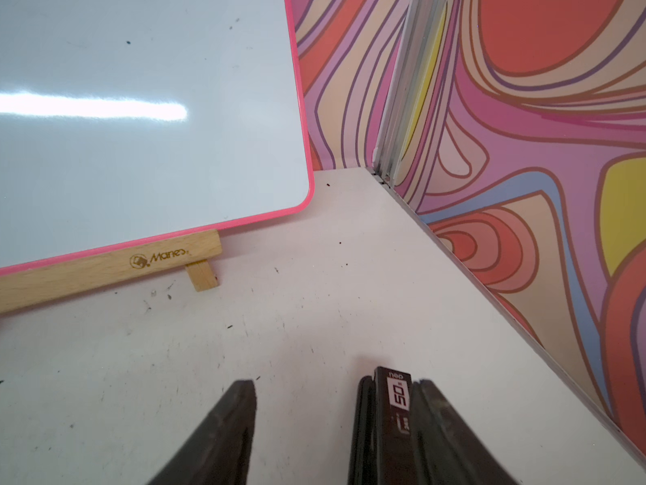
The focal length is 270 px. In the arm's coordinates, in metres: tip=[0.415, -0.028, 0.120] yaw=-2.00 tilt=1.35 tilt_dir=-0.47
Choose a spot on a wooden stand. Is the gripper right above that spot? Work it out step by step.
Wooden stand: at (71, 274)
Spot straight below the gripper: (313, 480)
Offset right in the image ≈ -0.162 m
Offset up in the image ≈ 0.076 m
Image right, in the arm's axes = (cos(yaw), sin(yaw)) = (cos(-2.00), sin(-2.00)) = (-0.416, -0.909)
Image up, in the arm's axes = (-sin(yaw), cos(yaw)) = (0.909, -0.416)
Move = offset right · image right + offset up · image up = -0.162 · (-0.416, -0.909) + 0.076 · (0.909, -0.416) = (0.136, 0.116) m
Target = tip + move = (0.415, -0.028) + (0.136, 0.116) = (0.551, 0.088) m
Distance to move = √(0.136² + 0.116²) = 0.179 m
Lined up (within 0.02 m)? 0.179 ≥ 0.02, so no
